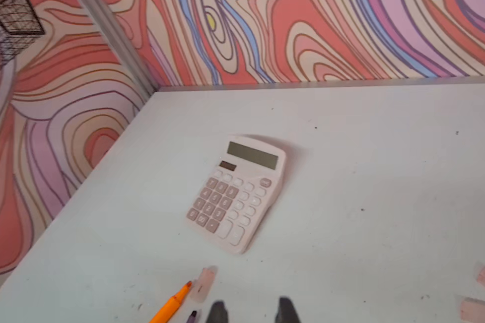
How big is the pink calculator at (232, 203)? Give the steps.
Actual span ≈ 14.8 cm
Edges: (211, 240), (267, 143)
Span in pixels = sqrt((267 - 211)^2 + (240 - 143)^2) = 112 px
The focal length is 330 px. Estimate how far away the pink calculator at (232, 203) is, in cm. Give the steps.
Distance = focal length * actual span / span in pixels = 330 * 14.8 / 112 = 43.6 cm
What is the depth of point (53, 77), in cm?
69.1
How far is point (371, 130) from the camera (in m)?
0.487
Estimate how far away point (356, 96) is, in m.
0.548
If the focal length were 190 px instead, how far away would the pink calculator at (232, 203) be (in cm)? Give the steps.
Distance = focal length * actual span / span in pixels = 190 * 14.8 / 112 = 25.1 cm
